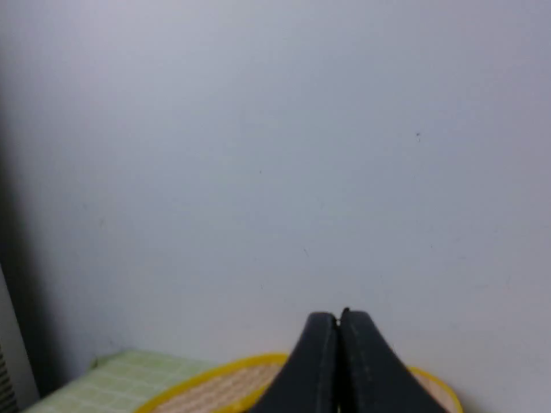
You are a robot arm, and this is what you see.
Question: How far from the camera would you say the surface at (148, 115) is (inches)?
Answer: Approx. 36.2 inches.

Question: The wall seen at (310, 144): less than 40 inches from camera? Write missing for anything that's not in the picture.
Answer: Yes.

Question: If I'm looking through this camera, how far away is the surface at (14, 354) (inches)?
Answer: Approx. 49.8 inches.

